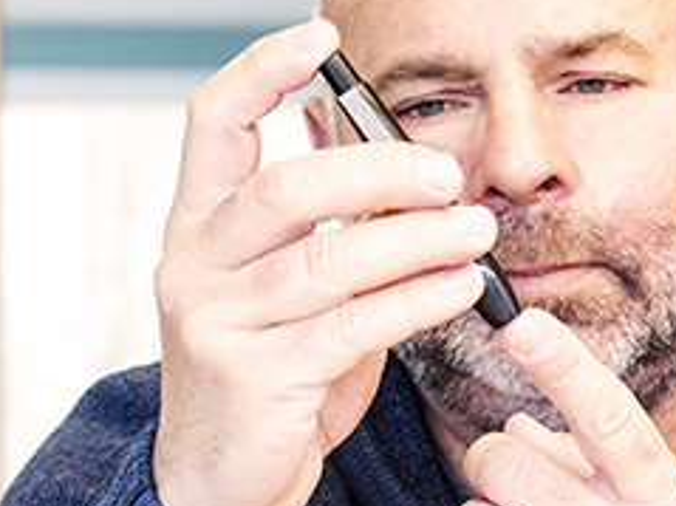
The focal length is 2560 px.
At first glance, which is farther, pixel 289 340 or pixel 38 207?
pixel 38 207

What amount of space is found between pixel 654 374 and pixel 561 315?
0.12 metres

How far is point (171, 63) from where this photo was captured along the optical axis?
24.2ft

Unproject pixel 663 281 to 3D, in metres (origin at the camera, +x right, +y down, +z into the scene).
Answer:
(0.14, 0.01, 1.13)

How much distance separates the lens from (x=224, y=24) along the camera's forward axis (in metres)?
7.22

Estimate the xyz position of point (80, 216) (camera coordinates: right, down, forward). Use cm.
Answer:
(-75, -11, 767)

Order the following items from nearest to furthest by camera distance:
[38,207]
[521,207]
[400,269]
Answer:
1. [400,269]
2. [521,207]
3. [38,207]

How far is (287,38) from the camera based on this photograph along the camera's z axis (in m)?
0.87

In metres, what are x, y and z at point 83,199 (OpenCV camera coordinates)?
(-0.74, -0.16, 7.64)

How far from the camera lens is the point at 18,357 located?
7662 mm

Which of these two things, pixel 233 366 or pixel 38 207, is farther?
pixel 38 207

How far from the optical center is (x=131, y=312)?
7.80 metres

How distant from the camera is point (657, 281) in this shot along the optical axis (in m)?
1.13

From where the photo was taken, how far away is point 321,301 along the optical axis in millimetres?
849

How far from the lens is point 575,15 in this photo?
110 cm

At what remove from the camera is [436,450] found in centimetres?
126

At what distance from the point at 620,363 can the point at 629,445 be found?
0.24m

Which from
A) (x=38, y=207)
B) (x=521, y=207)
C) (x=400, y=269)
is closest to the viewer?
(x=400, y=269)

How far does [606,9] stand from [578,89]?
0.12ft

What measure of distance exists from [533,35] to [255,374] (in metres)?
0.27

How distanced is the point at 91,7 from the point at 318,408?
619 centimetres

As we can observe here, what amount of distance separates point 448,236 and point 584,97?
0.91 ft
